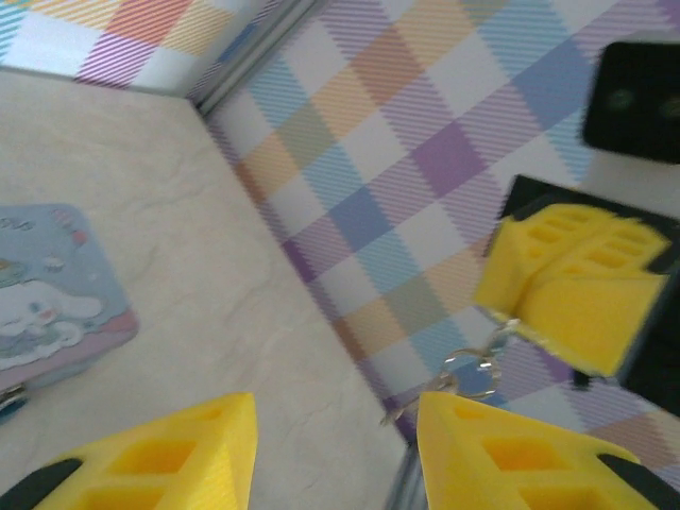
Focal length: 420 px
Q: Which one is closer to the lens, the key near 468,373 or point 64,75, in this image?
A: Point 64,75
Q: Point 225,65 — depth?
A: 71.0 centimetres
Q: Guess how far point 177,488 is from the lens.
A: 5.8 centimetres
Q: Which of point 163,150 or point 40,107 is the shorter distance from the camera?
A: Point 40,107
